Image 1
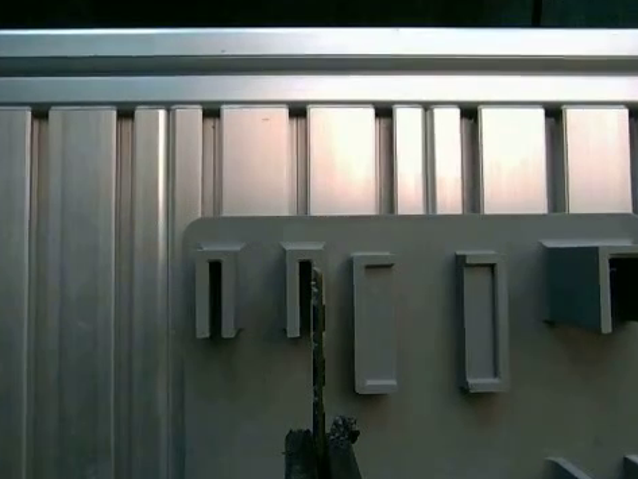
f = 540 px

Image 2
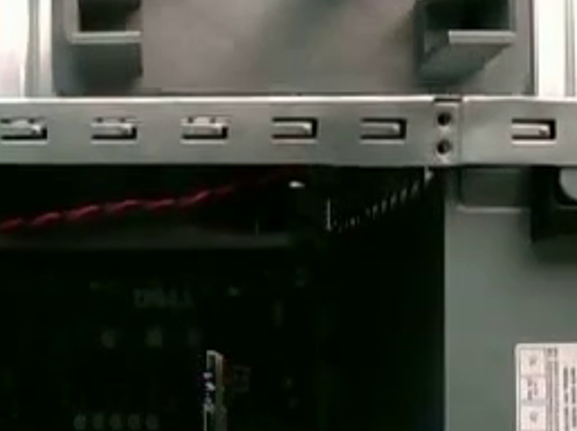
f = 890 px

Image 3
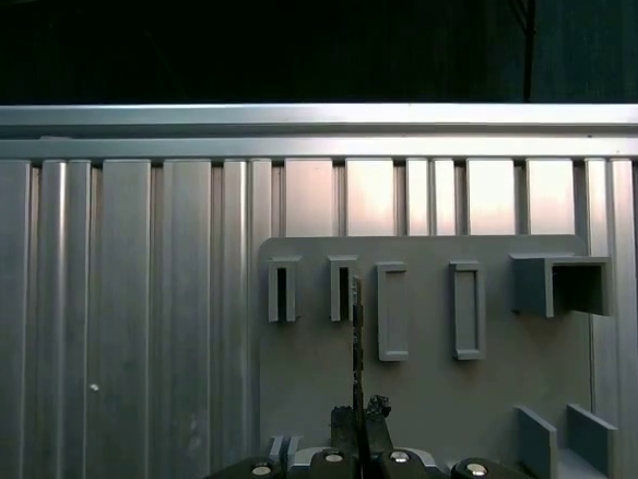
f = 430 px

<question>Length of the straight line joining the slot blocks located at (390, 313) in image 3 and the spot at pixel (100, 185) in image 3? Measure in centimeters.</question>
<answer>20.4 cm</answer>
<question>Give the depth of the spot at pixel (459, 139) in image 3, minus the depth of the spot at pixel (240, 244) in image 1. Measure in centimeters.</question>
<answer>4.8 cm</answer>
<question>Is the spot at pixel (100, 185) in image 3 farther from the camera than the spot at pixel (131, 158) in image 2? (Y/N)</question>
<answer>Y</answer>
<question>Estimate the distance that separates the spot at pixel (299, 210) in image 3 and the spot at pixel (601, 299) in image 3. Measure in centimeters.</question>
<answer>18.2 cm</answer>
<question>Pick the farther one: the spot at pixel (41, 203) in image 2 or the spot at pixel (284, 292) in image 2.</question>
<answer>the spot at pixel (284, 292) in image 2</answer>
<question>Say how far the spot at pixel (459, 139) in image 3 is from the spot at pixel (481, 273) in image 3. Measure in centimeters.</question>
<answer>8.9 cm</answer>
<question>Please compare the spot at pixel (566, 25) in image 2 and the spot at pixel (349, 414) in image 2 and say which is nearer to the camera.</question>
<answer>the spot at pixel (349, 414) in image 2</answer>
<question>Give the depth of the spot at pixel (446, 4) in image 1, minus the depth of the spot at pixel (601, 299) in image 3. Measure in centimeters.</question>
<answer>85.7 cm</answer>
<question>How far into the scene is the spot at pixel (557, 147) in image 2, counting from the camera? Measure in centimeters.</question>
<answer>23.5 cm</answer>
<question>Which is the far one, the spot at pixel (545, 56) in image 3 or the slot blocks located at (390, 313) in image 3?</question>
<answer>the spot at pixel (545, 56) in image 3</answer>
